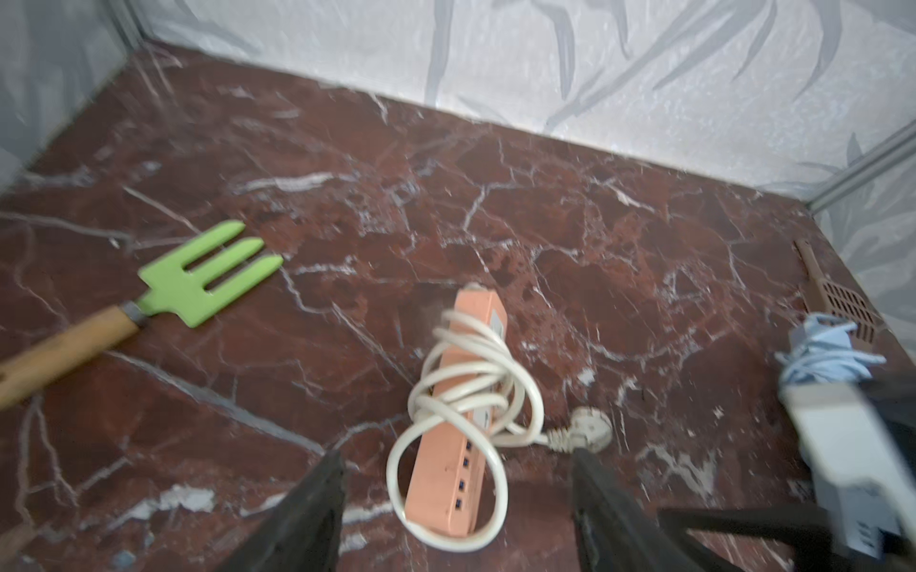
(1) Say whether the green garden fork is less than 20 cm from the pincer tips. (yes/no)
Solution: No
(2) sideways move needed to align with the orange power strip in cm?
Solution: Left: 0.8 cm
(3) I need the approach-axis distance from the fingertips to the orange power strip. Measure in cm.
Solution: 6.3 cm
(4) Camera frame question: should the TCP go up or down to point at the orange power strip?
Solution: Down
